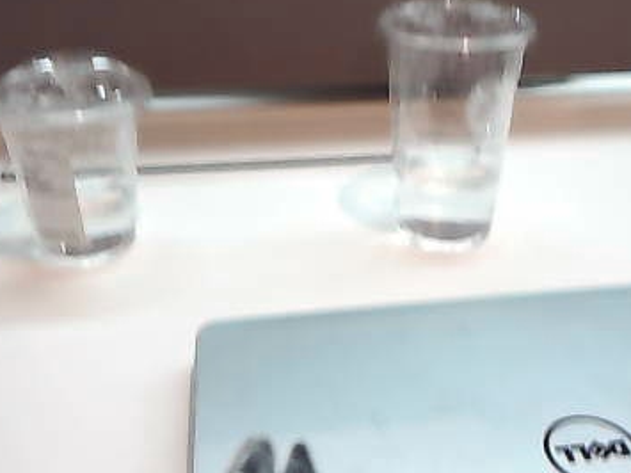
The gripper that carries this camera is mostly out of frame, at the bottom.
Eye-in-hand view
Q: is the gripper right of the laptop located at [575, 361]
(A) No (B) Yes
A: A
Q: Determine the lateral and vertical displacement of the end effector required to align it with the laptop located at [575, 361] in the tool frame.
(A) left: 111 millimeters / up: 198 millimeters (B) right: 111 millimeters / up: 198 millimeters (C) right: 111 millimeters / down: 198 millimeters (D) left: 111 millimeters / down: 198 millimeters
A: C
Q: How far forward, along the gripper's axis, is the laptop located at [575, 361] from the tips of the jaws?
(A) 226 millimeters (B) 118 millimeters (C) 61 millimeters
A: A
